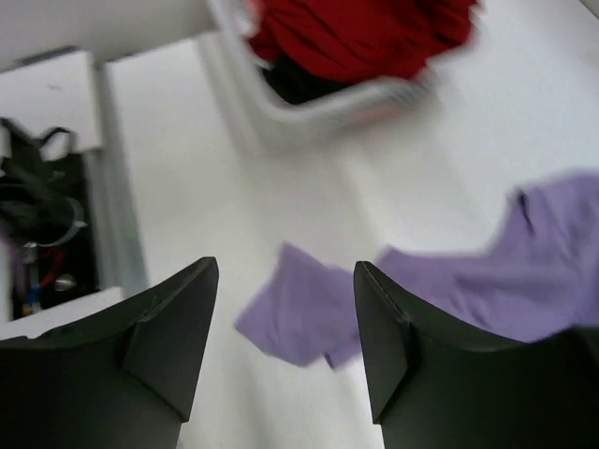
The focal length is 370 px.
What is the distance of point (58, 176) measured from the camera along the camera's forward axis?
477 millimetres

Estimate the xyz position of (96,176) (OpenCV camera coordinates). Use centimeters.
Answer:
(-26.9, -7.1, 48.2)

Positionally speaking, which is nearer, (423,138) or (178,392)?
(178,392)

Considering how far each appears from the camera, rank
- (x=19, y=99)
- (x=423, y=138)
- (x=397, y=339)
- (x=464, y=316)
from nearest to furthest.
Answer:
1. (x=397, y=339)
2. (x=464, y=316)
3. (x=423, y=138)
4. (x=19, y=99)

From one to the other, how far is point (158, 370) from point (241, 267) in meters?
0.325

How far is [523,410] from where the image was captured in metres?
0.046

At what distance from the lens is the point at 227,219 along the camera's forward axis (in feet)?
1.450

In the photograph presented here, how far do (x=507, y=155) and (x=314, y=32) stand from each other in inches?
11.11

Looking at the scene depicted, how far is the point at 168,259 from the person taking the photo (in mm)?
428

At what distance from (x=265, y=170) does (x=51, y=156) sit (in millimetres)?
297

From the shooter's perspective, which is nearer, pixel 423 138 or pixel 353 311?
pixel 353 311

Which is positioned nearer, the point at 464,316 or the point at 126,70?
the point at 464,316

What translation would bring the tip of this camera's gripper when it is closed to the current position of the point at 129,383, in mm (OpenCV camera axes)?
(-30, 16, -72)

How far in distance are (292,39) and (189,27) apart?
233 millimetres

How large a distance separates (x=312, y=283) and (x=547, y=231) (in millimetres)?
272

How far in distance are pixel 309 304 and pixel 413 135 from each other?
0.255m

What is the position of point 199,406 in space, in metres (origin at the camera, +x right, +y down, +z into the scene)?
(-0.100, 0.176, 0.362)

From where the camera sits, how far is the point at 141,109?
1.713 feet

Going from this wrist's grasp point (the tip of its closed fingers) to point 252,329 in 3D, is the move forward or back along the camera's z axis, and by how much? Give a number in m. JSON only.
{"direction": "forward", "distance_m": 0.239}

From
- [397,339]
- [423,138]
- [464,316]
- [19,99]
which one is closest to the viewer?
[397,339]

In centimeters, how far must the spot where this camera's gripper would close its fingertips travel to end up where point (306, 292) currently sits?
25.6

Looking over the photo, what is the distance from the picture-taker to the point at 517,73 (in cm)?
49.6

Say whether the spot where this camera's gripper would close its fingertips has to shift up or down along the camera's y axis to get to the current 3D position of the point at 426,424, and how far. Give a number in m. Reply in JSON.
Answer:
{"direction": "down", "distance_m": 0.022}

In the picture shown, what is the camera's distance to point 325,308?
0.391 meters

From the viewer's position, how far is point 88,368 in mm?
62

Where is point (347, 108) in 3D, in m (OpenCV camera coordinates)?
(0.054, -0.138, 0.413)

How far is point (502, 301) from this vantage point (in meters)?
0.382
